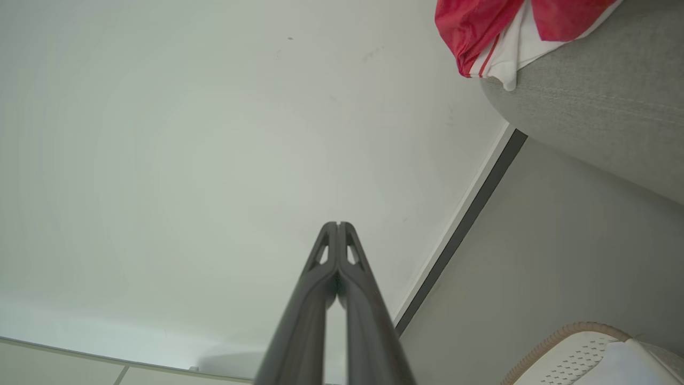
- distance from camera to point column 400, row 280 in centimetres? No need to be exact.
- 84cm.
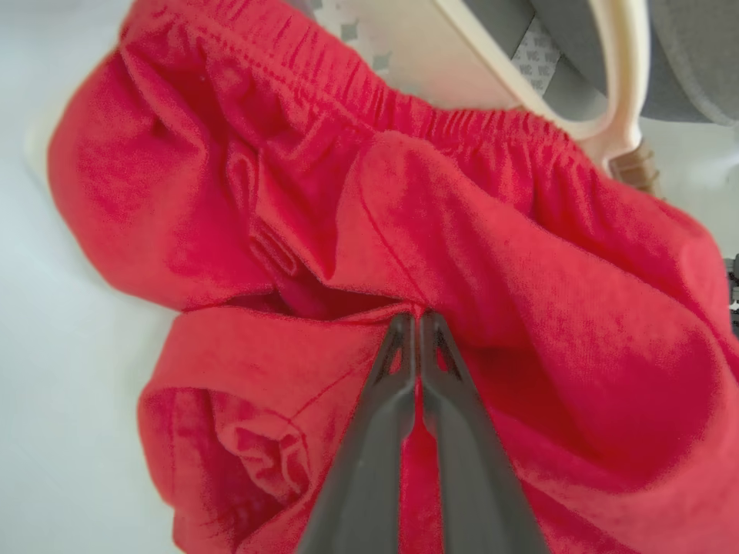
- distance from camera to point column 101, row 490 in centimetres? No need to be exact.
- 14cm.
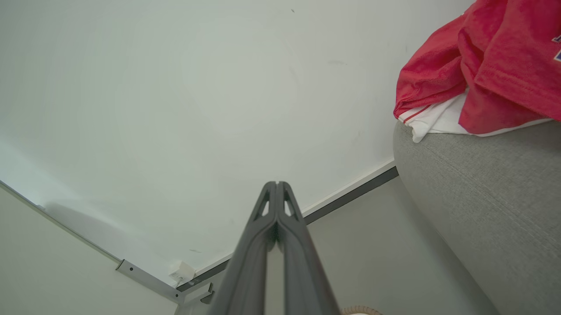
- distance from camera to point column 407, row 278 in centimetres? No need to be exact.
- 50cm.
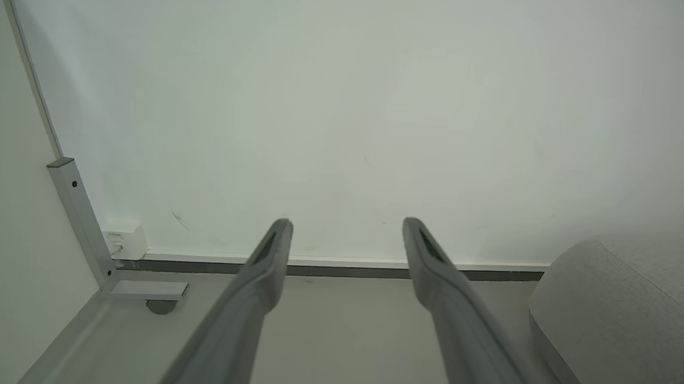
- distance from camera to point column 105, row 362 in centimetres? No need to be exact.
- 52cm.
